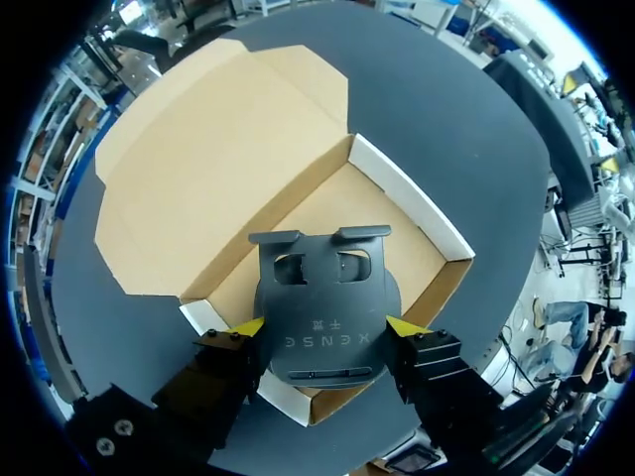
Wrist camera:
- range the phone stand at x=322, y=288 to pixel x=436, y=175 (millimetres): 181
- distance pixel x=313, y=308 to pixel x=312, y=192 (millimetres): 117
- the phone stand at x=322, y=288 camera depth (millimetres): 98
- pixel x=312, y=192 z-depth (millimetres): 184
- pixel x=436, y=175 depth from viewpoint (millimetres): 194
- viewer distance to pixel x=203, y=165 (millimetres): 127
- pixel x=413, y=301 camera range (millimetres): 177
